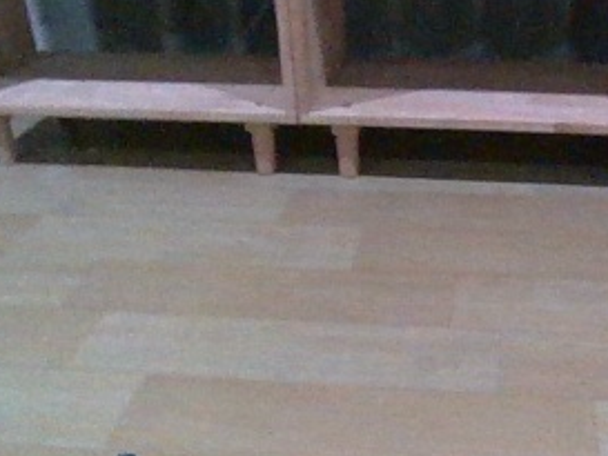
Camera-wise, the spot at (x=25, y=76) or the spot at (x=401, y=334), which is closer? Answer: The spot at (x=401, y=334).
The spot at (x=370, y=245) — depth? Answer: 1.20 metres.
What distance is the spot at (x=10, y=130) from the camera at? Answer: 1.52 metres.
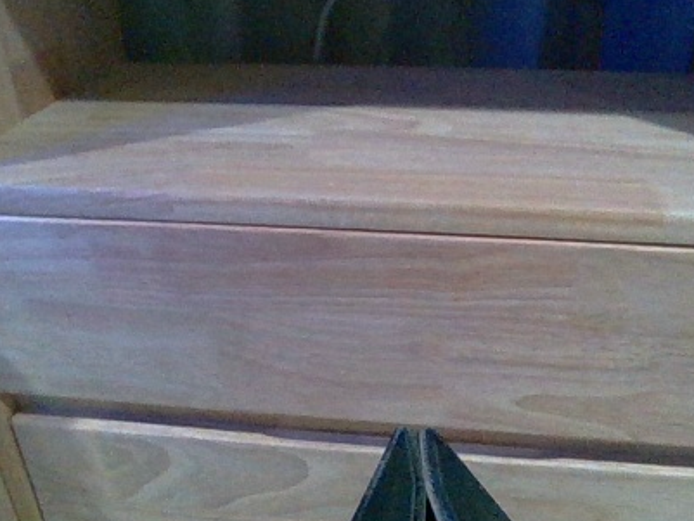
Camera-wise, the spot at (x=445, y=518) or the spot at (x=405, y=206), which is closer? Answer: The spot at (x=445, y=518).
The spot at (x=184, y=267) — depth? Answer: 0.38 metres.
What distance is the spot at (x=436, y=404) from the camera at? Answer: 0.41 metres.
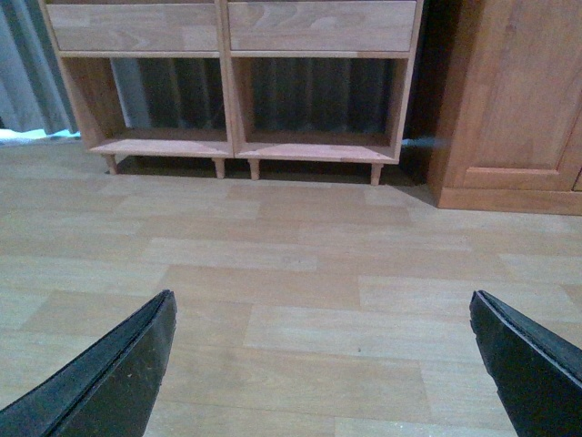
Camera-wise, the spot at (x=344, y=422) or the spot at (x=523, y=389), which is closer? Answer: The spot at (x=523, y=389).
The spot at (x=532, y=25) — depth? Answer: 0.92 metres.
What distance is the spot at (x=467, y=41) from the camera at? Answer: 0.98 metres.
